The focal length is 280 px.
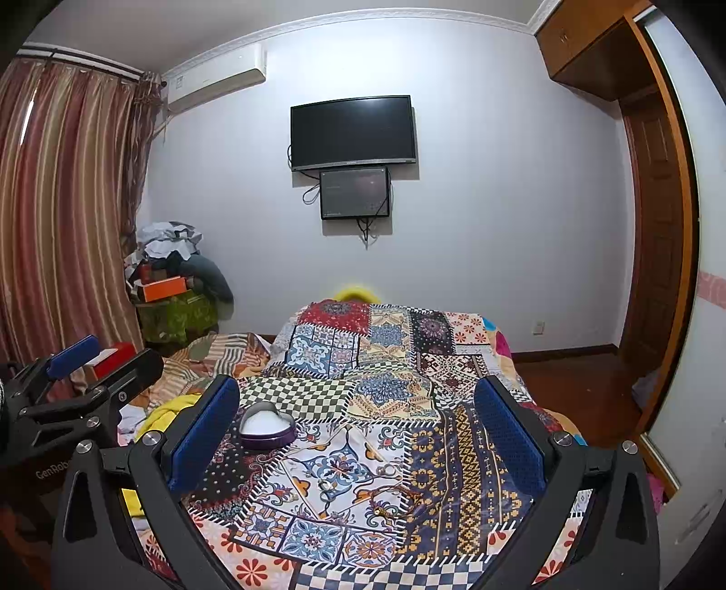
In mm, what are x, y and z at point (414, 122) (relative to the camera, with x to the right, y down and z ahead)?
(361, -1055, 1401)

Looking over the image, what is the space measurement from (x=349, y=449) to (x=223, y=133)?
2.032m

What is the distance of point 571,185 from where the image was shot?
1.325 m

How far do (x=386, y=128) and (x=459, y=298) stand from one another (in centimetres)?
110.9

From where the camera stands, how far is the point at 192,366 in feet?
3.393

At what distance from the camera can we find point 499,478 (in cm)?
25.8

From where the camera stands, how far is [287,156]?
1.557m

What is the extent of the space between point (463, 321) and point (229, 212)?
62.39 inches

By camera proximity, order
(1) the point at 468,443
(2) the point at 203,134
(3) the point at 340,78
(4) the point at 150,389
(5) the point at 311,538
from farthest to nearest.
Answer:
1. (2) the point at 203,134
2. (3) the point at 340,78
3. (4) the point at 150,389
4. (1) the point at 468,443
5. (5) the point at 311,538

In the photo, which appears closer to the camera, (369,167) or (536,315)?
(369,167)

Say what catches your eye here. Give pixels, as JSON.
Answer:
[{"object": "ring", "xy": [323, 484]}]

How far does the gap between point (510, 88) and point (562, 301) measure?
4.876ft

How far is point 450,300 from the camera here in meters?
1.665

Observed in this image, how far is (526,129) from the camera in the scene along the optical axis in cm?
129.0

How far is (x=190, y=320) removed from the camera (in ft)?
5.074

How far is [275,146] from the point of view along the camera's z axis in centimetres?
154.8

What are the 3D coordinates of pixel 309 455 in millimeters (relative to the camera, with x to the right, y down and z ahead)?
(-71, 248, 396)

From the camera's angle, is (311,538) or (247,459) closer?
(311,538)
